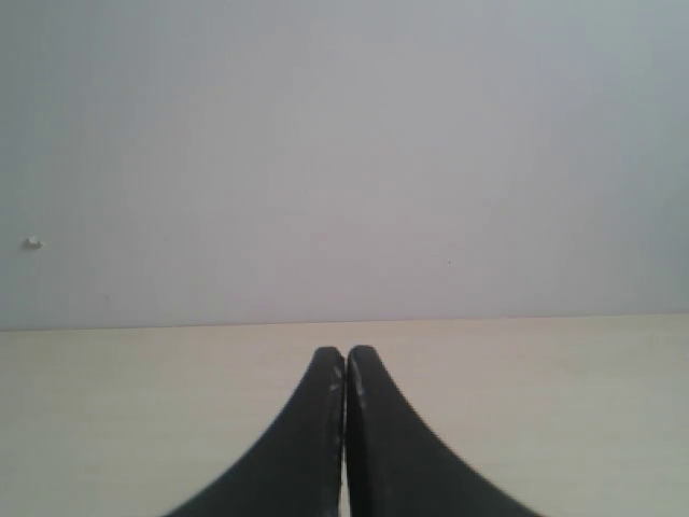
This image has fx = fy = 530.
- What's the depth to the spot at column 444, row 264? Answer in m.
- Approx. 0.670m.
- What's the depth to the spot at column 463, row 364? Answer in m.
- Approx. 0.588m.
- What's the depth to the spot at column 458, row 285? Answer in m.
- Approx. 0.680m.
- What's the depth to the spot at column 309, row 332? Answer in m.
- Approx. 0.679m.
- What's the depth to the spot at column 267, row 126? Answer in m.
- Approx. 0.616m.
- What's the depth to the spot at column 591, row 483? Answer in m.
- Approx. 0.416m.
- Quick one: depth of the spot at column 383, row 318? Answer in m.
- Approx. 0.700m.
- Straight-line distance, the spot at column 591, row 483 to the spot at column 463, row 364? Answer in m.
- Approx. 0.190m.
